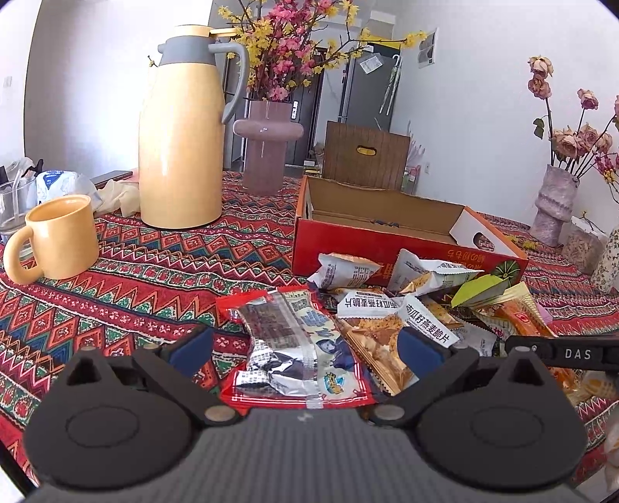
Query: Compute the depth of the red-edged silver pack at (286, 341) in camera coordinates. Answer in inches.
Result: 7.0
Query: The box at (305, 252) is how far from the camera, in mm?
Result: 316
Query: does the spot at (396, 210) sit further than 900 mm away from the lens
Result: No
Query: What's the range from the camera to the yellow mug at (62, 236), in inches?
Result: 9.2
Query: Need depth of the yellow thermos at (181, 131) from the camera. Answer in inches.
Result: 13.3
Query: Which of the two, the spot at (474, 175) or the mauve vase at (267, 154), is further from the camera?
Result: spot at (474, 175)
